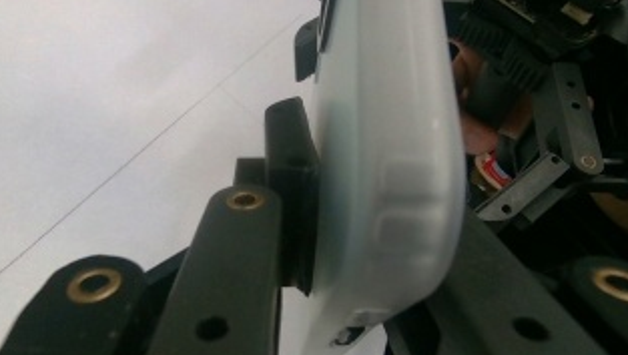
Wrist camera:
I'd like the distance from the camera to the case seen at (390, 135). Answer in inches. Around 2.3 in.
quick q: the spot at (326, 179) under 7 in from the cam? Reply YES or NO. YES
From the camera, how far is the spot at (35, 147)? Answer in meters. Estimated at 0.215 m.
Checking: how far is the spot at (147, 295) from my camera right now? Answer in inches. The camera is 2.4 in from the spot at (147, 295).
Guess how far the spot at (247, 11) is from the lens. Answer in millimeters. About 406 mm from the camera.
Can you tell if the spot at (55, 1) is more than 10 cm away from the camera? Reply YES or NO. YES
